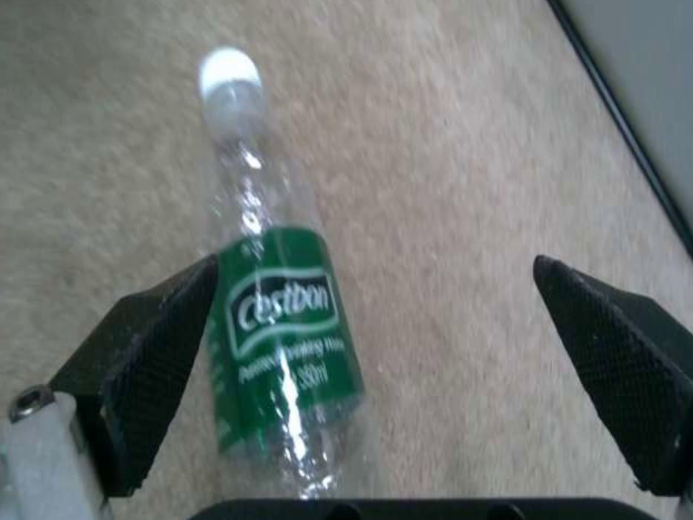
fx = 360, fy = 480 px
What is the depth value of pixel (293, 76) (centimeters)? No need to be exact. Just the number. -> 27
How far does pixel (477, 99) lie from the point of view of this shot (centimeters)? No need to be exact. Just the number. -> 36
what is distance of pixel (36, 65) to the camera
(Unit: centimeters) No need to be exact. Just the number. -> 20
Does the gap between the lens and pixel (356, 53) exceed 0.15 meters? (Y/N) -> Y
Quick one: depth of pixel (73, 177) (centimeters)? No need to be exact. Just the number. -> 20
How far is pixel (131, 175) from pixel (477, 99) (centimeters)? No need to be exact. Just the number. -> 31
